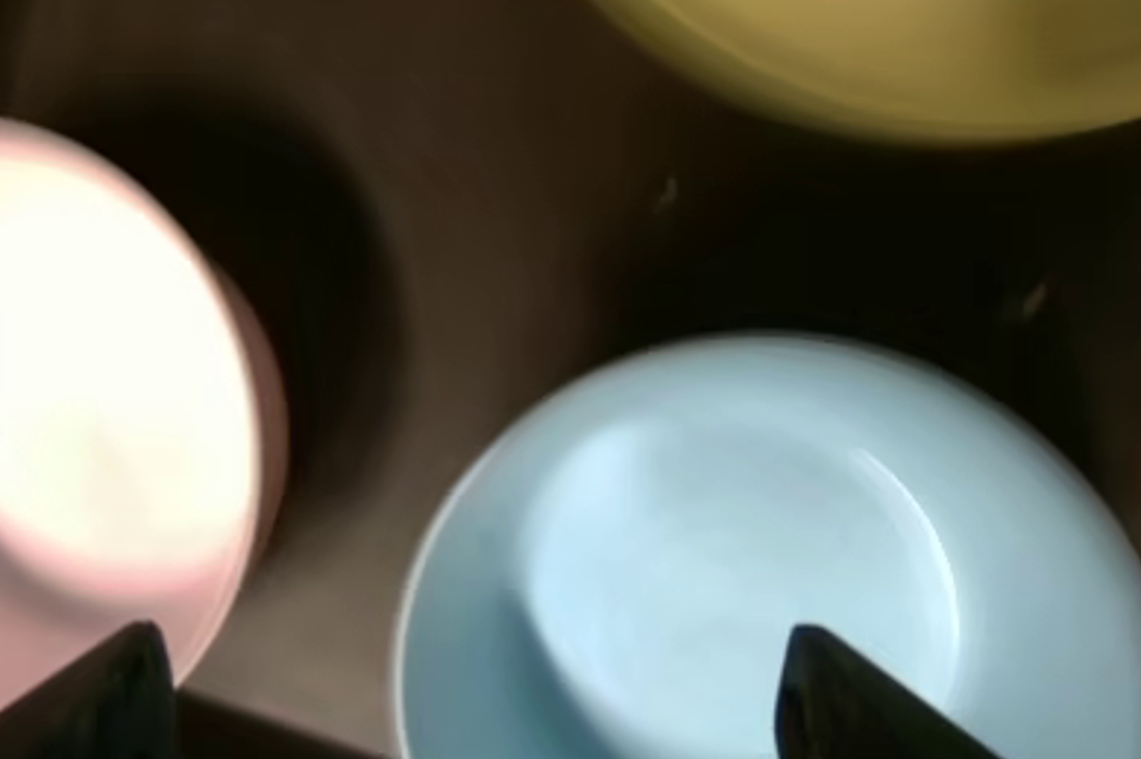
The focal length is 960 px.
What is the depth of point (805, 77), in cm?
19.3
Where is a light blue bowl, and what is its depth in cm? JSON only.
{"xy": [761, 484], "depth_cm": 19.8}
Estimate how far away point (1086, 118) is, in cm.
17.6
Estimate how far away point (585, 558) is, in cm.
20.4
